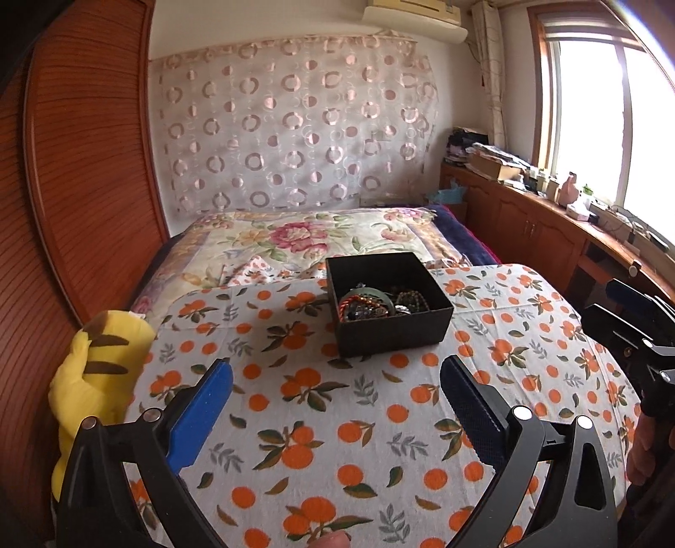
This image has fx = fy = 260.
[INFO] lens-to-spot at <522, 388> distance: 0.7 feet
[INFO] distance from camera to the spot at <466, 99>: 5.4 feet
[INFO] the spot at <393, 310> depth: 1.0 feet
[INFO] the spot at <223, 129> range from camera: 5.2 feet
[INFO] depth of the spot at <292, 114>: 5.4 feet
